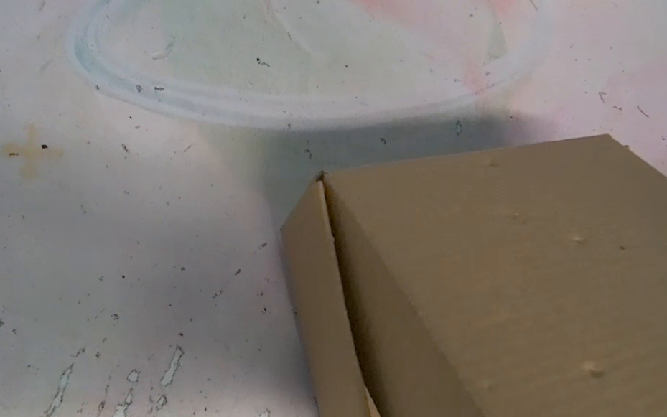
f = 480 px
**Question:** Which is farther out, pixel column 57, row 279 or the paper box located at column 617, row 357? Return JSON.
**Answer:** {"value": "pixel column 57, row 279"}

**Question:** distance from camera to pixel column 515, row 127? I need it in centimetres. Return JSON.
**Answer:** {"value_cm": 30.9}

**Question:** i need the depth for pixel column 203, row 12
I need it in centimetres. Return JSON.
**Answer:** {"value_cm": 26.4}

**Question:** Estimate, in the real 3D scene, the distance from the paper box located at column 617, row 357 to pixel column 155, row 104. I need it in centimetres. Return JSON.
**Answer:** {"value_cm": 21.5}

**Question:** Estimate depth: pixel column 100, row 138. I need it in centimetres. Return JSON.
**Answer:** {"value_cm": 22.2}

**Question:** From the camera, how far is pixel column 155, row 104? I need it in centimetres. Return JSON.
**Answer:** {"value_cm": 23.7}

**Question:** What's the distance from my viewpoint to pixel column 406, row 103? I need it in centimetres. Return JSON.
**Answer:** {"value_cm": 28.8}

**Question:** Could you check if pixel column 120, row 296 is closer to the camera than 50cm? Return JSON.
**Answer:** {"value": true}

